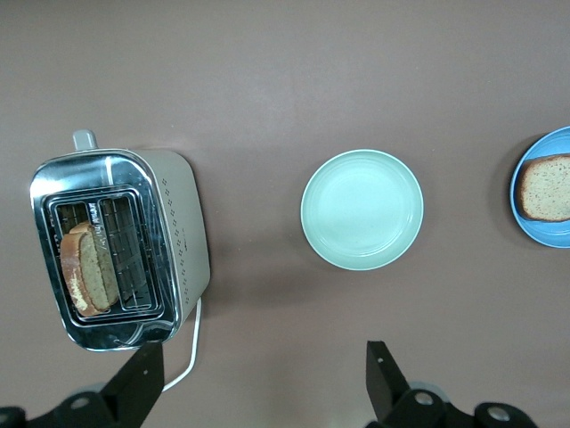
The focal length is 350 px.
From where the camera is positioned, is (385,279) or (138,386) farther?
(385,279)

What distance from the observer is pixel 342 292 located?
0.608 m

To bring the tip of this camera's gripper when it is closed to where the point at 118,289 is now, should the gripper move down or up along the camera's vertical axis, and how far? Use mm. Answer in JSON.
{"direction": "down", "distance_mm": 26}

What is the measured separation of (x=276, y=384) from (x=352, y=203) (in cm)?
36.4

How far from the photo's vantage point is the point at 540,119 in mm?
551

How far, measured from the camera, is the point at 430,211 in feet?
1.904

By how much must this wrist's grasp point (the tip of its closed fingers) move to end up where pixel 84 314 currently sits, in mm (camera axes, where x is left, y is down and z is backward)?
(220, 47, -222)

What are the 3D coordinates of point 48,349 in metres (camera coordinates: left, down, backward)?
(0.442, 0.242, -0.632)

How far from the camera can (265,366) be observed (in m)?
0.635

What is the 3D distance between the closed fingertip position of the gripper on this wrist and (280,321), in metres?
0.471

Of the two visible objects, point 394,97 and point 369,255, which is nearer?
point 394,97

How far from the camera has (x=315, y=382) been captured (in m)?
0.640

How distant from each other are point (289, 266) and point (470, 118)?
0.384m

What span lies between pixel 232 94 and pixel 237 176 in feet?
0.428

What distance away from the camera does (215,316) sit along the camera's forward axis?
0.617 m

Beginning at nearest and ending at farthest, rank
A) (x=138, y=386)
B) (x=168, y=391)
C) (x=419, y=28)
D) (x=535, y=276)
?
(x=138, y=386), (x=419, y=28), (x=535, y=276), (x=168, y=391)

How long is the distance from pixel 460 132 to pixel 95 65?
59.4cm

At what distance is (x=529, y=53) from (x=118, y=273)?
2.226 feet

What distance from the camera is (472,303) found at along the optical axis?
60.9 centimetres

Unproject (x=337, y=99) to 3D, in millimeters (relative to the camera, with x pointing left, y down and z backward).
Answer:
(-80, -189, -549)

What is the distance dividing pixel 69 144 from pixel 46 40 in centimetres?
16.0

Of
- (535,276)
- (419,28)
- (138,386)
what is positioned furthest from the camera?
(535,276)

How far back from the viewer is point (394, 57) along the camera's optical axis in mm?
537

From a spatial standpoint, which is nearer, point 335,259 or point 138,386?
point 138,386

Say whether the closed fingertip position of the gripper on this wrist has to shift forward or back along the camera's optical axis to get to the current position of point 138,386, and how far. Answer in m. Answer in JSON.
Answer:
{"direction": "back", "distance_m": 0.039}

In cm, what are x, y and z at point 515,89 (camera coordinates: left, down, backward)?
(-36.2, -20.4, -54.4)

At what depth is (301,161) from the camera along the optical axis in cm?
56.8
